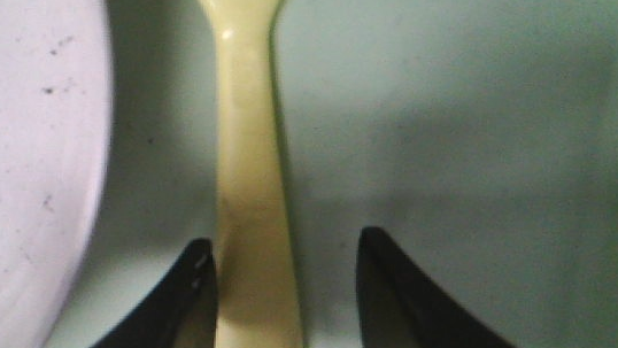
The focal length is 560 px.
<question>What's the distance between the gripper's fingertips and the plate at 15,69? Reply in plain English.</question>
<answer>Straight-line range from the fingertips to the plate at 15,69: 8.0 centimeters.</answer>
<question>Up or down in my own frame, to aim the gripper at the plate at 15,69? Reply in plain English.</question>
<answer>For pointing at the plate at 15,69, the required vertical shift in the gripper's own frame is up.</answer>
